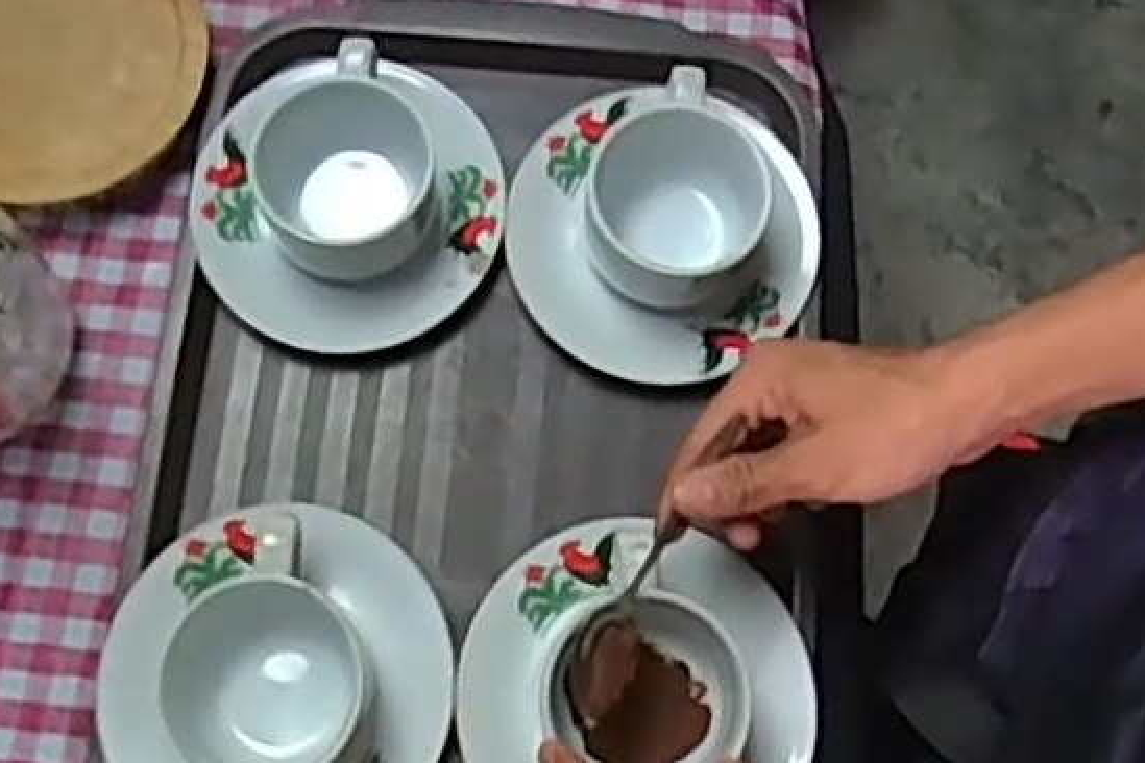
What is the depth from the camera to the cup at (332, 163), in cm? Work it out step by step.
Edge pixels: (345, 68), (345, 283)
Actual size across the line of sight ≈ 10.1 cm
Size in pixels = 283 - 68 = 215 px
Focal length ≈ 1350 px
Depth = focal length * actual size / size in pixels = 1350 * 10.1 / 215 = 63.4 cm
